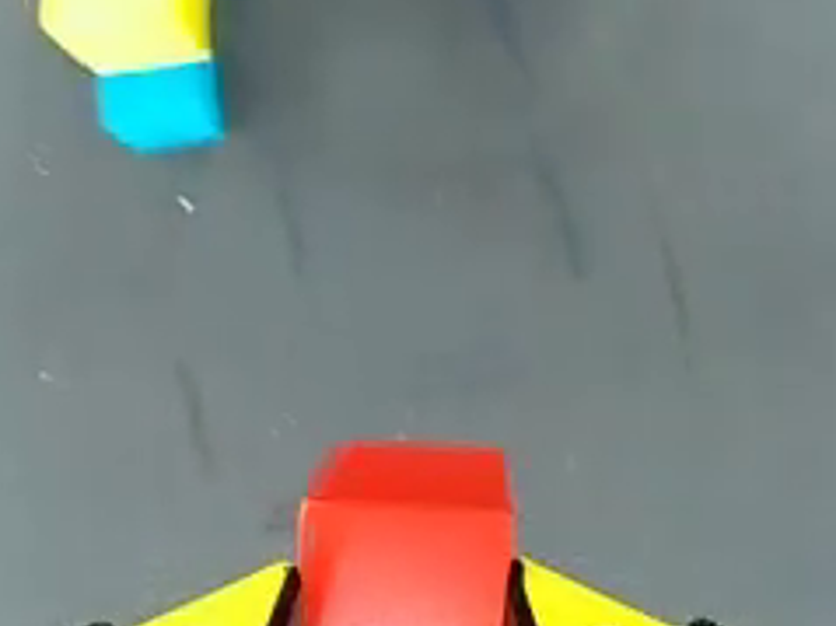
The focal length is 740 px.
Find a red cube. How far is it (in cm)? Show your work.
Position in the image: (400, 557)
Opposite edges: (298, 554), (507, 571)
Apparent size = sqrt((507 - 298)**2 + (571 - 554)**2) = 210 px
Physical size ~ 2.9 cm
Distance from the camera = focal length * physical size / apparent size = 740 * 2.9 / 210 = 10.2 cm
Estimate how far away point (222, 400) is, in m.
0.229
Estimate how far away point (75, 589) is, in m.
0.226
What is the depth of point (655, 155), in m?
0.235
